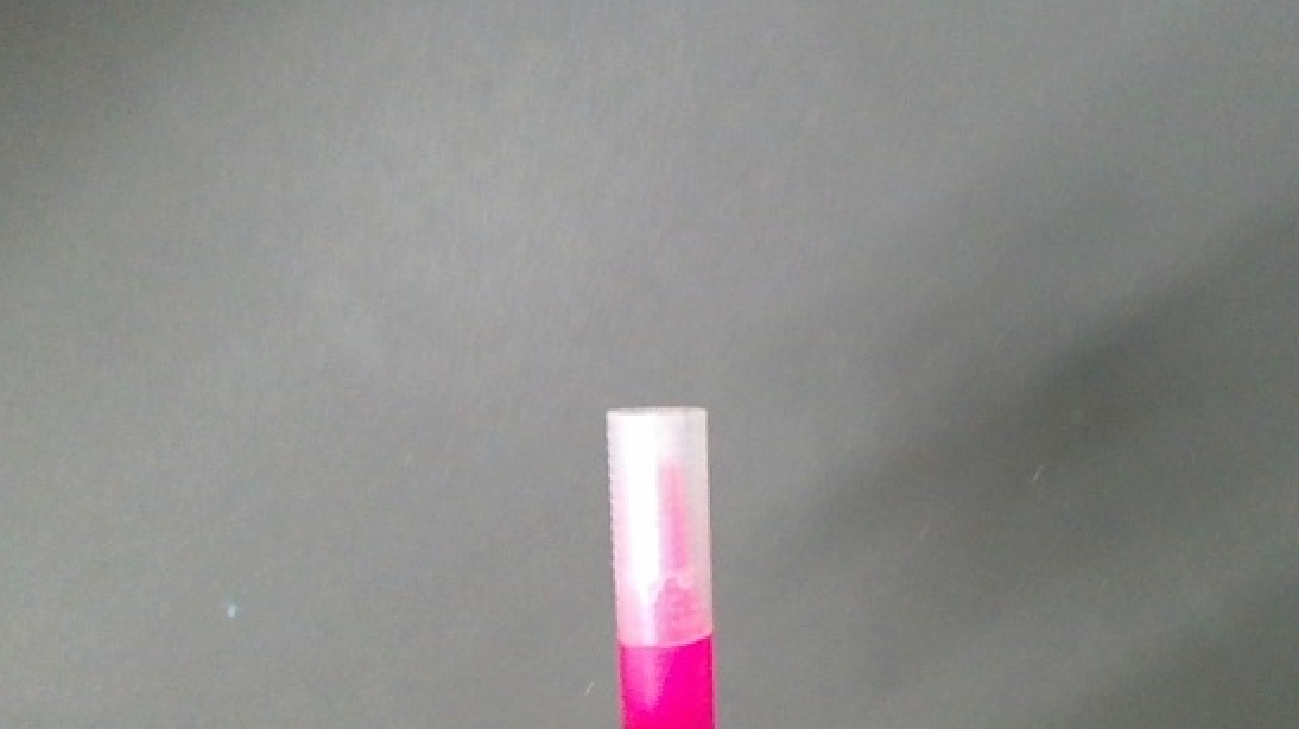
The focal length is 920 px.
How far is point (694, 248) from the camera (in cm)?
34.8
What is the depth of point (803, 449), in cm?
36.8
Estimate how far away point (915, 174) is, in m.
0.34
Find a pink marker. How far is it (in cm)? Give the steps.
Pixel: (658, 445)
Edges: (624, 724), (714, 722)
Apparent span = √((714 - 624)² + (724 - 722)²) = 90 px
Actual span ≈ 1.4 cm
Distance from the camera = focal length · actual span / apparent span = 920 · 1.4 / 90 = 14.3 cm
